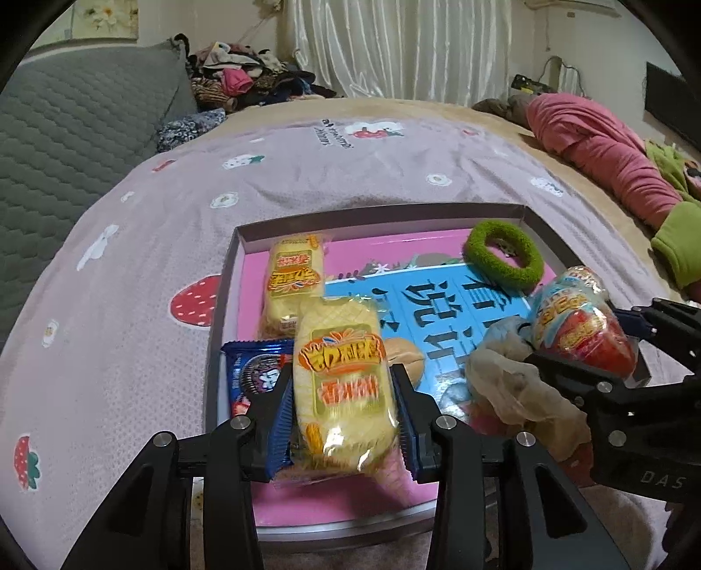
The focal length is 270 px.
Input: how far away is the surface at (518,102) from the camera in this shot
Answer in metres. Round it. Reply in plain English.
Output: Close to 0.90 m.
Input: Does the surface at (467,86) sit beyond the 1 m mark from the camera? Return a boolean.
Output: True
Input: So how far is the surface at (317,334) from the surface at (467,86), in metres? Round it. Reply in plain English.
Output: Approximately 2.95 m.
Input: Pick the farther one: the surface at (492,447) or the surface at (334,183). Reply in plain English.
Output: My answer is the surface at (334,183).
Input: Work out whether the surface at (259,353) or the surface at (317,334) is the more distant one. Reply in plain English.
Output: The surface at (259,353) is further away.
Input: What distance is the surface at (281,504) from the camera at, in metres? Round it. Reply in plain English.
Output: 0.11 m from the camera.
